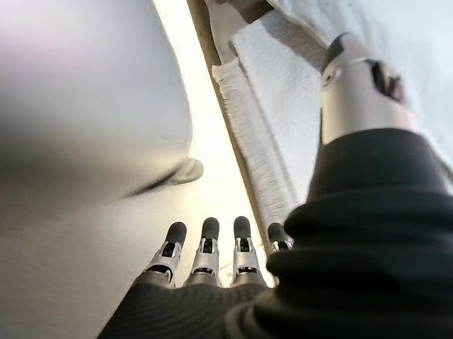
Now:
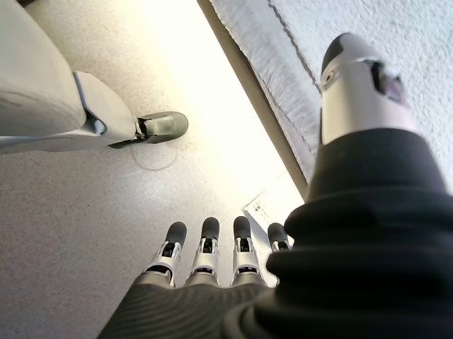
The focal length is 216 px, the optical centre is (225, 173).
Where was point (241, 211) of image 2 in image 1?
hidden
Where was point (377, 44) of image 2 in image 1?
hidden
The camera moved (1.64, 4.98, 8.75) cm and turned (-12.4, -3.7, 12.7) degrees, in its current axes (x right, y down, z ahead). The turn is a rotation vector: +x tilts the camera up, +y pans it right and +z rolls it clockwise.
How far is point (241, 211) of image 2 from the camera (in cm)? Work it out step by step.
Same point in image 1: hidden, so can't triangulate
Estimated depth ≈ 57.1 cm
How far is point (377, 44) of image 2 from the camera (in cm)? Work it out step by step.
Same point in image 1: hidden, so can't triangulate
Estimated depth ≈ 26.5 cm
